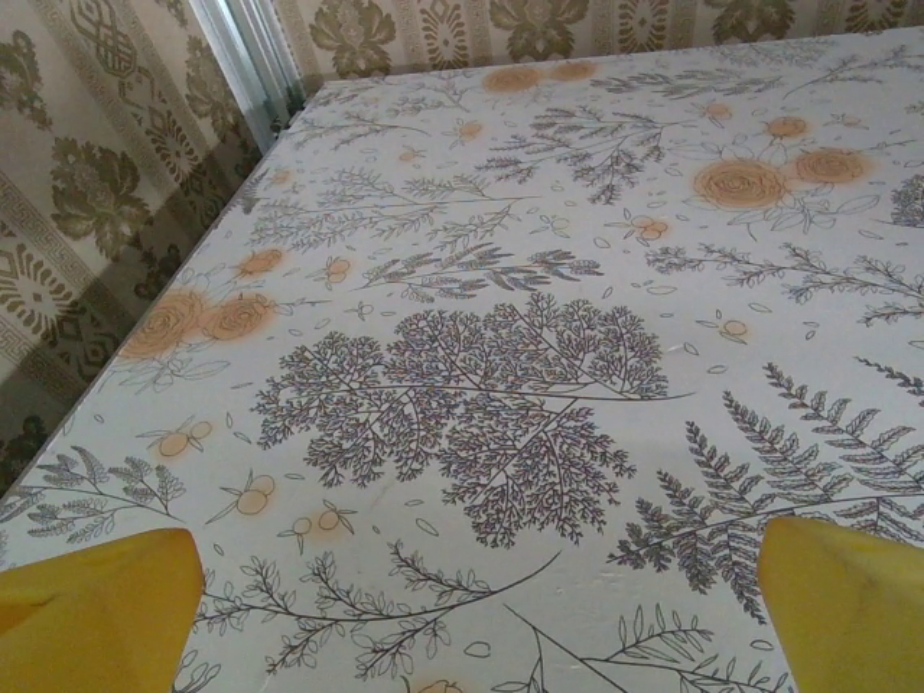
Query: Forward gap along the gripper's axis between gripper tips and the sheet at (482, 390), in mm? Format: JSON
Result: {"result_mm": 112}
